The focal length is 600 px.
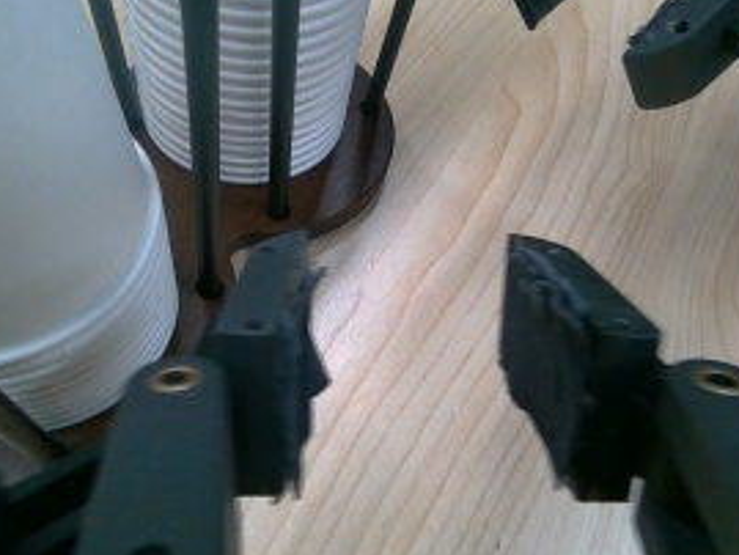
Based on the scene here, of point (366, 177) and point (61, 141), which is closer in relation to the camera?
point (61, 141)

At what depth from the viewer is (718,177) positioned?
0.905ft

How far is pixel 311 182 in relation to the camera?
8.59 inches

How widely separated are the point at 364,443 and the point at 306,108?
0.354ft

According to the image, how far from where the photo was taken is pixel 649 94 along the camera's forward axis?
14.0 cm

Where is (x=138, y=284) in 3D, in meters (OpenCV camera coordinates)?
(-0.054, 0.002, 0.137)

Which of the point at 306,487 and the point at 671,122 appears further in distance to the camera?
the point at 671,122

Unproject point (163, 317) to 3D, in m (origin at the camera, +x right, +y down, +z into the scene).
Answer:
(-0.058, 0.011, 0.164)

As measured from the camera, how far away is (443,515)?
0.582 ft

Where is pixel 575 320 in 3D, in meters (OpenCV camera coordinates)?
(0.027, 0.006, 0.079)

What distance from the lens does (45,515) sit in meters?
0.063

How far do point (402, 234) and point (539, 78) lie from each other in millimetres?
122

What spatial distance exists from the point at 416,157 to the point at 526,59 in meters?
0.093

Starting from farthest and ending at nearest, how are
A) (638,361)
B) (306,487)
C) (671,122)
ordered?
(671,122)
(306,487)
(638,361)

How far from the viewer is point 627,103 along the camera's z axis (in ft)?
0.953

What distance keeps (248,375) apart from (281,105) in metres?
0.106

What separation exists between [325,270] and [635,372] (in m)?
0.136

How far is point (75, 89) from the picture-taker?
3.90 inches

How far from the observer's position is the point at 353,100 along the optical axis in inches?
9.55

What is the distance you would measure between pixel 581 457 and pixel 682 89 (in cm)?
9.8

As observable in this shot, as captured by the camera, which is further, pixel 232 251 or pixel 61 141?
pixel 232 251

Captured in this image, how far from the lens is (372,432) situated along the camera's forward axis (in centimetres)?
18.6

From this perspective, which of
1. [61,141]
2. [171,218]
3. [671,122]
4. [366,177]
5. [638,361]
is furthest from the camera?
[671,122]
